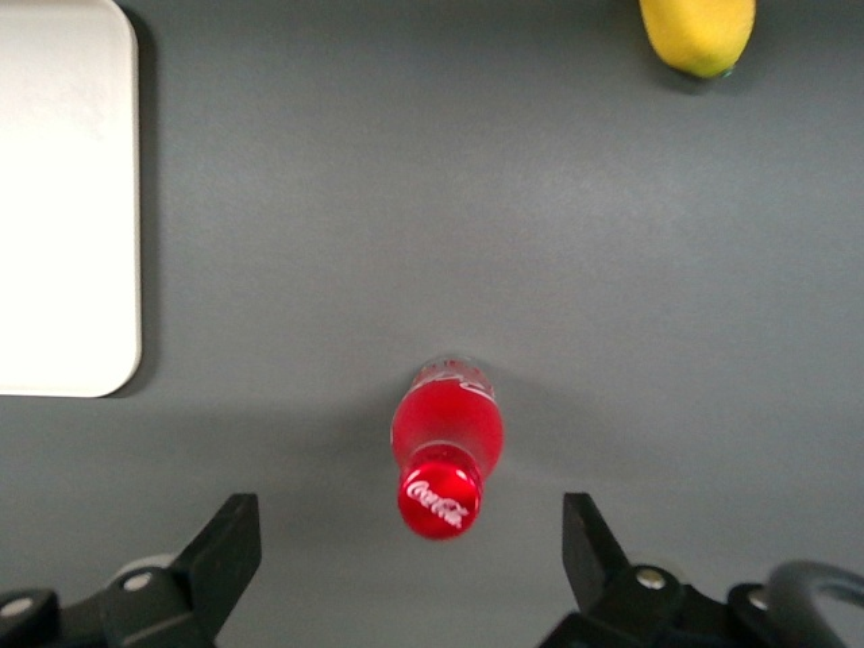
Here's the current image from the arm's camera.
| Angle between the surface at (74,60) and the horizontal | 1 degree |
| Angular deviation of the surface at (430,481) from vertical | 79 degrees |
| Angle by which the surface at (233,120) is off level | 0 degrees |
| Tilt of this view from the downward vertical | 4 degrees |
